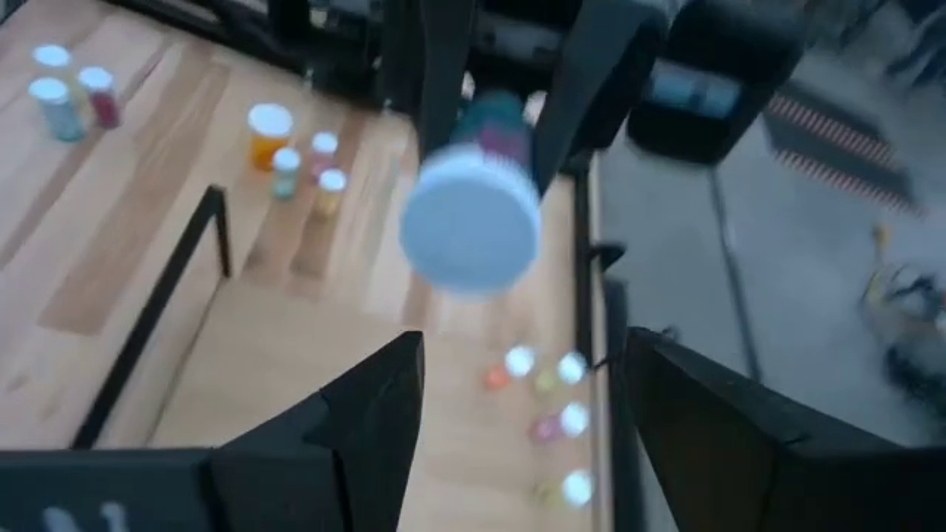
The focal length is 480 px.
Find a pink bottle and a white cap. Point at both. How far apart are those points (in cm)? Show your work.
Pink bottle: at (563, 426), depth ≈ 44.3 cm
White cap: at (470, 216), depth ≈ 8.6 cm
Difference in the image plane ≈ 17.4 cm
Depth difference = 44.3 - 8.6 = 35.7 cm
Total distance = sqrt(difference in the image plane^2 + depth difference^2) = sqrt(17.4^2 + 35.7^2) = 39.7 cm
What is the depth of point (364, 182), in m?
0.609
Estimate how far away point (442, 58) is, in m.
0.138
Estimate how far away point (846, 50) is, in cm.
443.9
